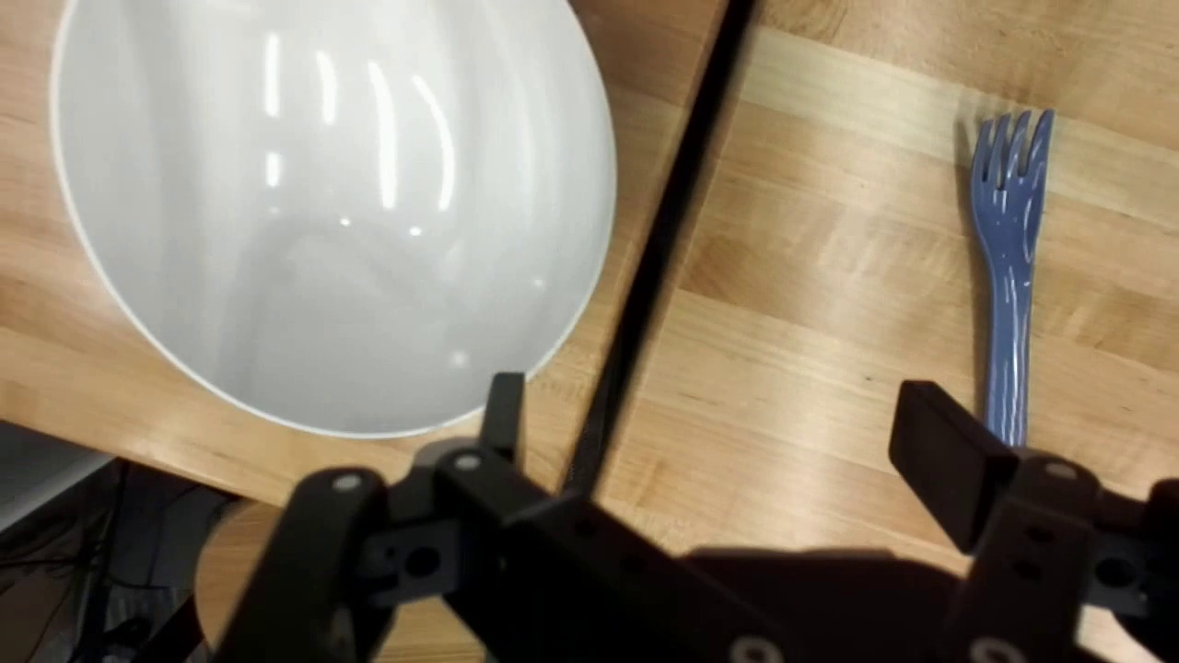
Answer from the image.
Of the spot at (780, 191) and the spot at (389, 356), the spot at (780, 191) is lower.
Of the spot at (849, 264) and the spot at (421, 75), the spot at (849, 264) is lower.
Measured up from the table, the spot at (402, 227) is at 0.8 in.
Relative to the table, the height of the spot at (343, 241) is 0.9 in.
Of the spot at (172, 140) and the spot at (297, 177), the spot at (297, 177) is lower.
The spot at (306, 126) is 1.0 in above the table.
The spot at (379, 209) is 0.8 in above the table.
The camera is 11.1 in above the table.
